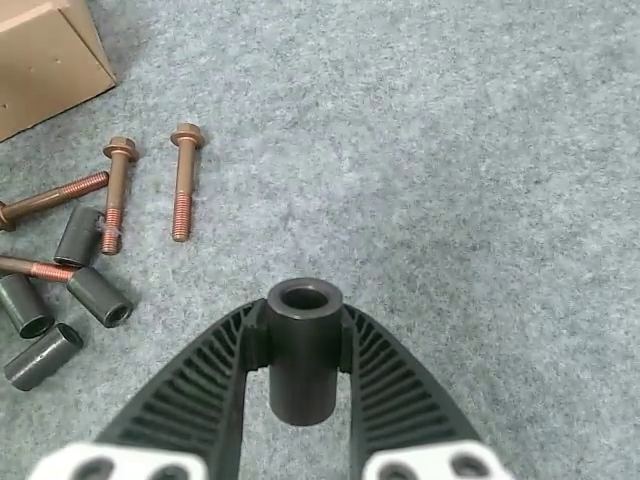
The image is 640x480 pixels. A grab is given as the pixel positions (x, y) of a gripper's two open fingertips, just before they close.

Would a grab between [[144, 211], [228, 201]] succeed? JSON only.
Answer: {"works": true}

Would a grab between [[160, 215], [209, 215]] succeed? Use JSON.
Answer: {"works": true}

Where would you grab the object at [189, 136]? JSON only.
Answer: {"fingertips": [[161, 185], [213, 186]]}

